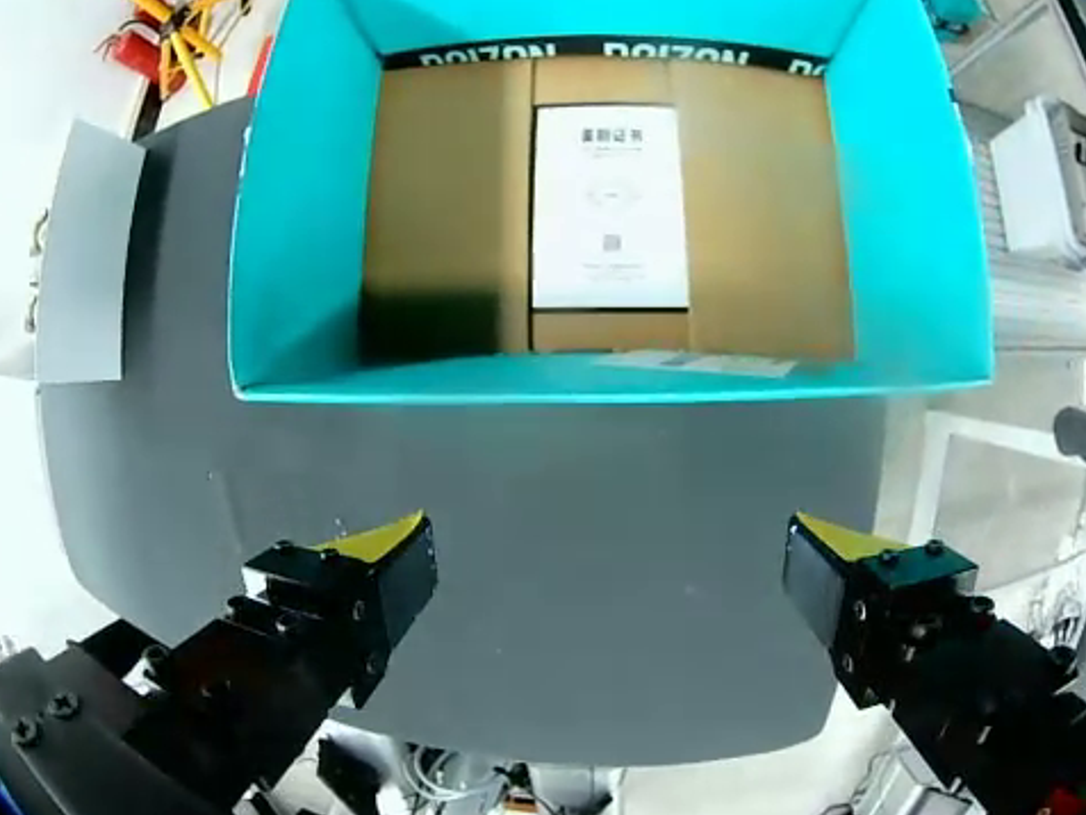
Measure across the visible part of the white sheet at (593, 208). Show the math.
True size ≈ 11.2 cm
Edge pixels: (533, 208), (684, 208)
Size in the image = 684 - 533 = 151 px
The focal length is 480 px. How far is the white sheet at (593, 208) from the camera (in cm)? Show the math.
Distance = focal length * true size / size in the image = 480 * 11.2 / 151 = 35.6 cm
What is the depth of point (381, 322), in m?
0.340
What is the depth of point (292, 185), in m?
0.237
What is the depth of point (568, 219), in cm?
34.5
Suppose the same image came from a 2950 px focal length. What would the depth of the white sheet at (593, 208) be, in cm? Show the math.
Distance = focal length * true size / size in the image = 2950 * 11.2 / 151 = 218.8 cm
